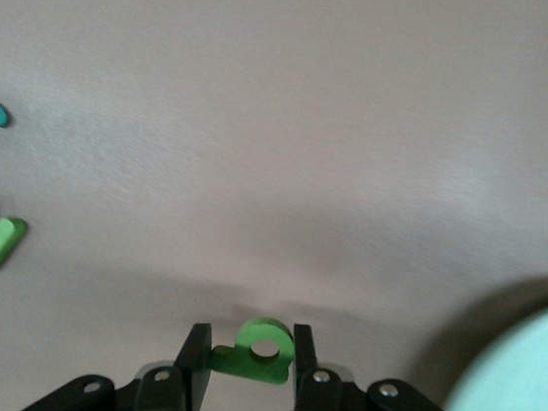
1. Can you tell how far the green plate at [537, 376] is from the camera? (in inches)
Roughly 8.0 inches
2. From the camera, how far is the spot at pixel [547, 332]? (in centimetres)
Roughly 19.2 centimetres
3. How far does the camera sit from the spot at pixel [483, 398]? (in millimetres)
Roughly 198 millimetres
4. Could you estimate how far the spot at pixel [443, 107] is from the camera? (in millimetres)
Roughly 198 millimetres
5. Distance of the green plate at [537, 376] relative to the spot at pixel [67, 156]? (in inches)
Roughly 10.7 inches
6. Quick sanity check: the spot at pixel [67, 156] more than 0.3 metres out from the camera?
No
